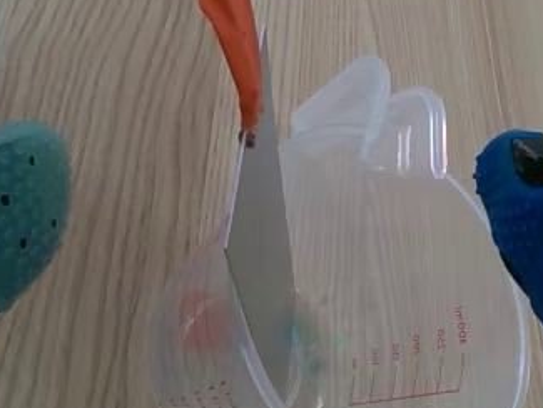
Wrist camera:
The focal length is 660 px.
- Need depth of the spot at pixel [159, 270] from the camera. [cm]
= 23.3
- Which one is more distant from the lens: the spot at pixel [505, 168] or the spot at pixel [298, 121]?
= spot at pixel [298, 121]
- Please verify whether the lens is less than 32 cm from the spot at pixel [493, 268].
= Yes.
- So how far away from us is the spot at pixel [152, 193] in this picture in cm?
= 24.2
- What's the 3D distance the spot at pixel [32, 66] to the spot at pixel [493, 268] in cm?
= 17.2
- What is the distance between the camera and the spot at pixel [233, 111] in cm?
= 27.3
